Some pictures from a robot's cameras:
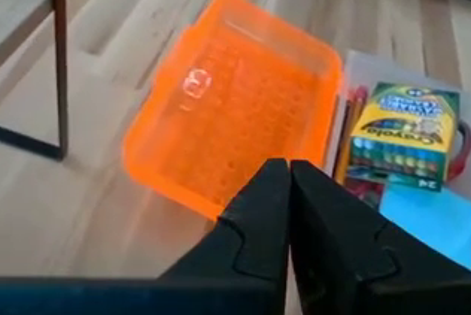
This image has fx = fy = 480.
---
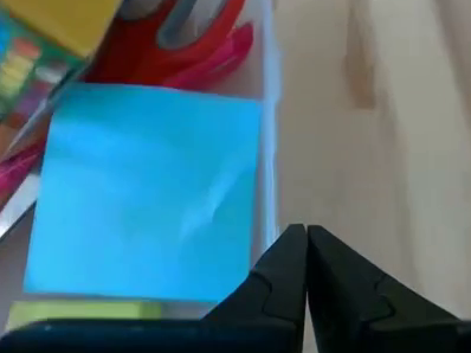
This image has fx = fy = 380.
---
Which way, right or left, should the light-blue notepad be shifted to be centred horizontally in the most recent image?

right

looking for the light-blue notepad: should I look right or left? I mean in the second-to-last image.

right

